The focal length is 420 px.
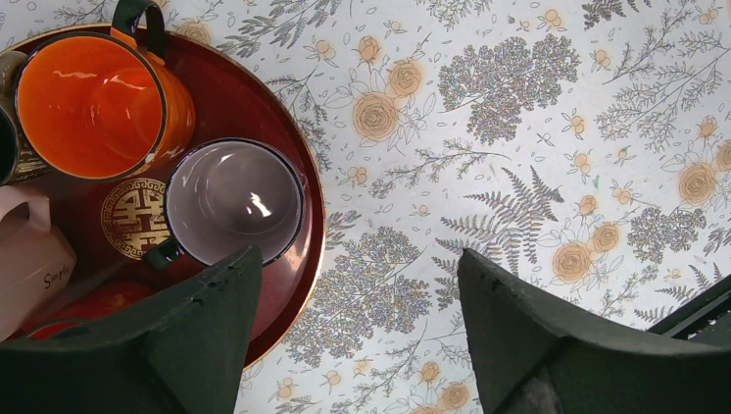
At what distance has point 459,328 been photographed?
0.408m

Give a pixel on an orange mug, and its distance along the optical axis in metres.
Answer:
(94, 101), 0.318 metres

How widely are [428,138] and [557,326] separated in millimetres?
304

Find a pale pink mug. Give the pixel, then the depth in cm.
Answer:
[6, 259], 25.9 cm

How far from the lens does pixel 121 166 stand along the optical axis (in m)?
0.293

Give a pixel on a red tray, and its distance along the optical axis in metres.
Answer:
[310,259], 0.364 metres

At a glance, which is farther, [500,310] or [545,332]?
[500,310]

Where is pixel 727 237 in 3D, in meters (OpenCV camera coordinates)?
(0.370, 0.032, 0.427)

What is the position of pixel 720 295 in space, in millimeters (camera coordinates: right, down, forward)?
(372, 93, 438)

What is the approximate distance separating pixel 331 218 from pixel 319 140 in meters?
0.068

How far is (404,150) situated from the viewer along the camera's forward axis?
371 mm

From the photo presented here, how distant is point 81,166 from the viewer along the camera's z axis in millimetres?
270

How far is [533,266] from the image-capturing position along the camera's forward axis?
406 millimetres

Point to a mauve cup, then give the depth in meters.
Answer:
(231, 200), 0.347 meters

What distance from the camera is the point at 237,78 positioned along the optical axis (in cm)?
33.6

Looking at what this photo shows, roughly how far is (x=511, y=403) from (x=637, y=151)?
0.391 metres

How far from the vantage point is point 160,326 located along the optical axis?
7.9 cm

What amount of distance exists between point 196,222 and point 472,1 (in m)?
0.287

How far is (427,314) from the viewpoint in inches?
15.79
